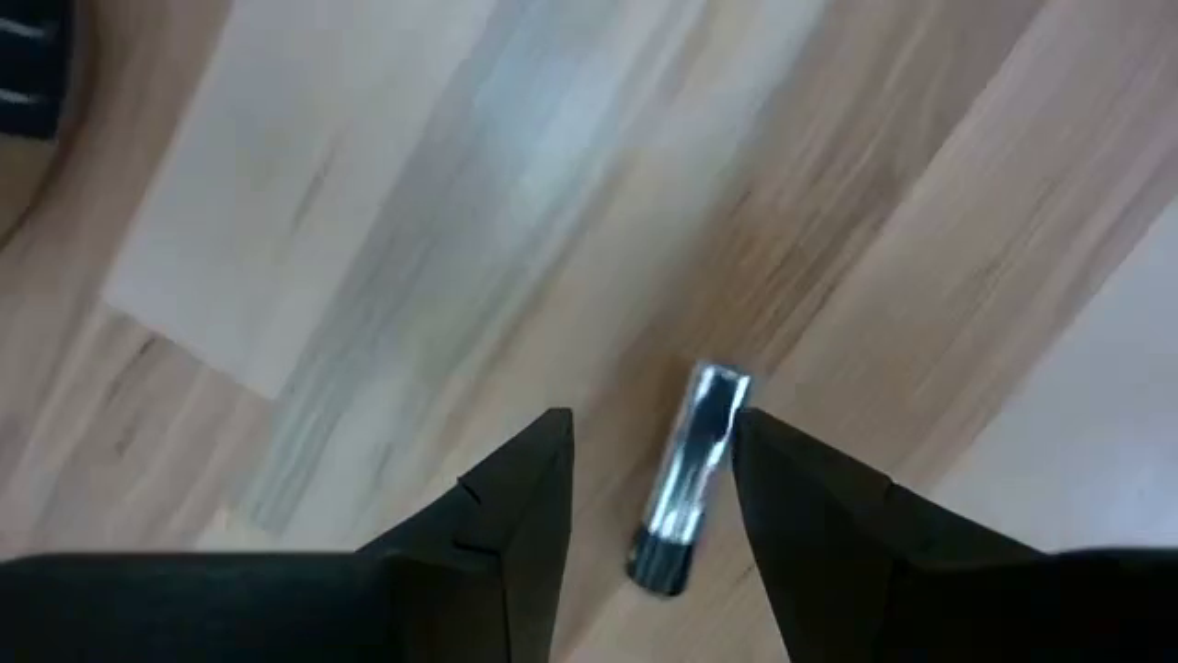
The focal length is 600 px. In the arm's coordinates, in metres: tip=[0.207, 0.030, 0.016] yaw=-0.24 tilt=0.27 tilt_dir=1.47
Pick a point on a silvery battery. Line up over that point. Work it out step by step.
Silvery battery: at (687, 474)
Spot straight below the gripper: (645, 419)
Error right in the picture ≈ 0.009 m
Error up in the picture ≈ -0.010 m
Picture right, in the arm's axes = (cos(yaw), sin(yaw)) = (cos(-0.24), sin(-0.24)) = (0.971, -0.238)
Picture up, in the arm's axes = (-sin(yaw), cos(yaw)) = (0.238, 0.971)
Move = error right × picture right + error up × picture up = 0.009 × (0.971, -0.238) + (-0.010) × (0.238, 0.971) = (0.006, -0.012) m
Target = tip + move = (0.207, 0.030) + (0.006, -0.012) = (0.213, 0.018) m
Length of the move = √(0.006² + (-0.012)²) = 0.013 m
Already lined up (within 0.02 m)? 0.013 < 0.02, so yes
